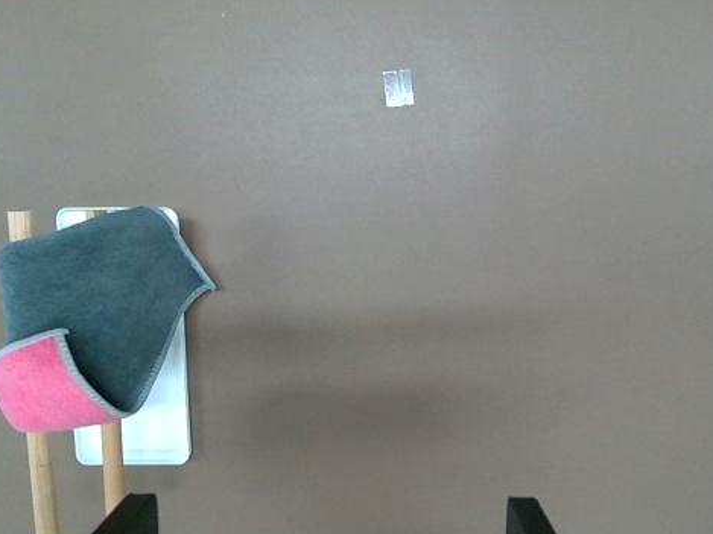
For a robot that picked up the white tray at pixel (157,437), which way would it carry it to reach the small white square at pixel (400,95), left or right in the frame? right
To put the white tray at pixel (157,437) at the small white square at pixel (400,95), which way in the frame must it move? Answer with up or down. up
